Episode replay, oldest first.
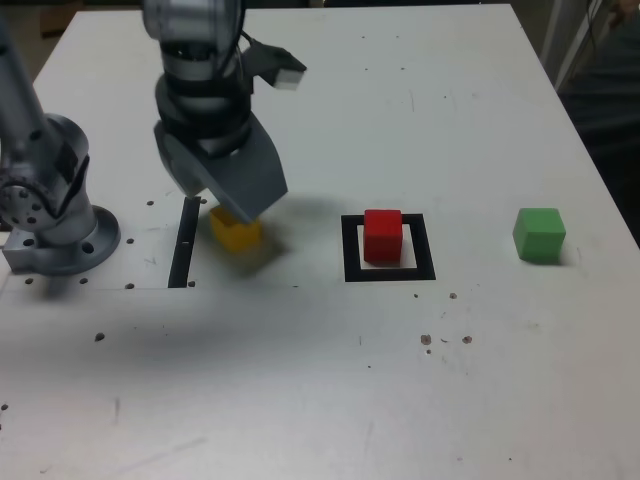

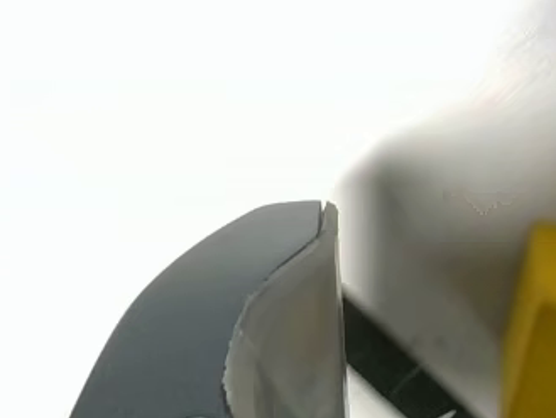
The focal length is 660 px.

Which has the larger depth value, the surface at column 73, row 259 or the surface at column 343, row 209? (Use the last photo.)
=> the surface at column 73, row 259
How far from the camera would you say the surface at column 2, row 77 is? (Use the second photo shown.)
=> roughly 19.4 centimeters
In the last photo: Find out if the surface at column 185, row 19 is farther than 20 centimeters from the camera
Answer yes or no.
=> no
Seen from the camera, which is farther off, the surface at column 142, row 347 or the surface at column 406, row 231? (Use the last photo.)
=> the surface at column 406, row 231
